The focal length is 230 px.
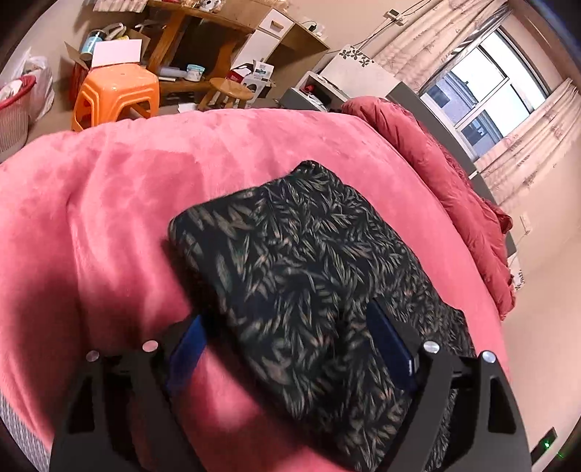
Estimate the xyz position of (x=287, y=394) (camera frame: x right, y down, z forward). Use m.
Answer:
(-0.001, 0.063, 0.074)

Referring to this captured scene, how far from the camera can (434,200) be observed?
0.782 m

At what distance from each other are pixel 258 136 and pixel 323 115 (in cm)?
28.8

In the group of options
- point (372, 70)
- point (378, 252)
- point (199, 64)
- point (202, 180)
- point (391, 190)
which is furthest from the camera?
point (372, 70)

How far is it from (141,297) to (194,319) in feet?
0.080

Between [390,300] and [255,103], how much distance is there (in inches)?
64.56

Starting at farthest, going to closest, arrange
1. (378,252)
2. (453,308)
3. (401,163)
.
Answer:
(401,163) > (453,308) > (378,252)

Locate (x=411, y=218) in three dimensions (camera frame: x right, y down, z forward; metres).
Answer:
(0.206, -0.031, 0.348)

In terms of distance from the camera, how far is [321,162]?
239 mm

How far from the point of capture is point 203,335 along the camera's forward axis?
0.083 m

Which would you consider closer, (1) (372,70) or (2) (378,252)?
(2) (378,252)

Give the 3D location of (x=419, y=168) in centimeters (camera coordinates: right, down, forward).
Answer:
(58.3, -31.2, 88.0)

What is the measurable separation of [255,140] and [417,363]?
19.7cm

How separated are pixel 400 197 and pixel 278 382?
1.275 feet

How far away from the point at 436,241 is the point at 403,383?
0.429m

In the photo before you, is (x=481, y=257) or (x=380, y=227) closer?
(x=380, y=227)

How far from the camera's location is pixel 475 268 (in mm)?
752

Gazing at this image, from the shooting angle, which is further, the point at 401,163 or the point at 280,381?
the point at 401,163

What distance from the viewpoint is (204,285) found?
0.082 m

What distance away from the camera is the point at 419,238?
319 millimetres

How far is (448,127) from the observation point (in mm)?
1385

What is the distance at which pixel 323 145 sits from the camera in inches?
11.15

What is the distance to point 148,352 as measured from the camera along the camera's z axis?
59 millimetres
